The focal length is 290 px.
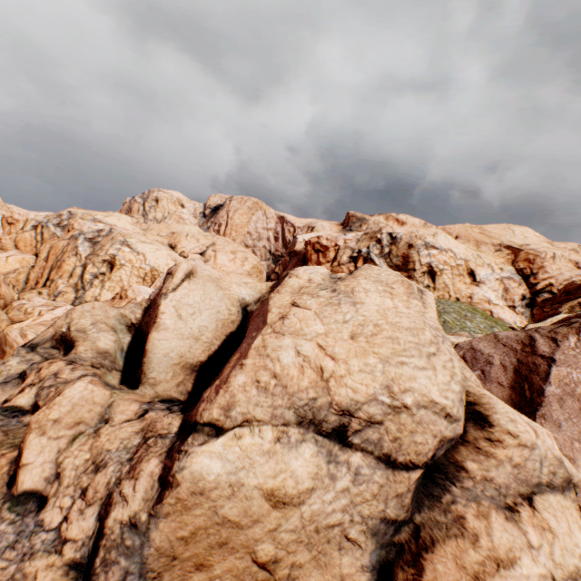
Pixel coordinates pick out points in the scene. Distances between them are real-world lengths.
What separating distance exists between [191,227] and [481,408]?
246 feet

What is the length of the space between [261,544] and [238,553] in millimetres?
260

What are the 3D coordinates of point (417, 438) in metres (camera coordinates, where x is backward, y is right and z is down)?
(-2.80, 1.22, 1.43)

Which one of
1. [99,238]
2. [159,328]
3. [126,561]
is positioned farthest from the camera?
[99,238]

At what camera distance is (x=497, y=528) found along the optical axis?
101 inches

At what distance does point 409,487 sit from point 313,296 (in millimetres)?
2304

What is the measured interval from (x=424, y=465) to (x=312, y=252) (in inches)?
2567

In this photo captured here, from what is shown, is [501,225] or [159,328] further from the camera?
[501,225]

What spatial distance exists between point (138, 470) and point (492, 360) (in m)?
5.96

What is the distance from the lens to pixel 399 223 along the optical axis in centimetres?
7844

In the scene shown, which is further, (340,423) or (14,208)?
(14,208)

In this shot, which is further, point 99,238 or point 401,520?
point 99,238

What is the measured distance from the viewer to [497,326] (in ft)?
160

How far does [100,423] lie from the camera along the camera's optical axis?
3.98m

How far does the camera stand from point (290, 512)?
2.74 m

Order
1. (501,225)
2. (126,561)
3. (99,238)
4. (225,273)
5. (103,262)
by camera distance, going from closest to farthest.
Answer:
(126,561)
(103,262)
(99,238)
(225,273)
(501,225)

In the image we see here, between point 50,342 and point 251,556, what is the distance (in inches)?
263

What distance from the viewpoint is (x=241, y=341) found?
6004 millimetres

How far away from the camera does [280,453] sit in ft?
9.12

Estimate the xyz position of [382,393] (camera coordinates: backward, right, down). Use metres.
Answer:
(-2.93, 0.93, 1.04)

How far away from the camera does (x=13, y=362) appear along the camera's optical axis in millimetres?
6180

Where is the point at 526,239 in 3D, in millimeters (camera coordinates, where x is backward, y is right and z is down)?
(-63844, 51973, -11272)

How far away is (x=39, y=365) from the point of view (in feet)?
17.7
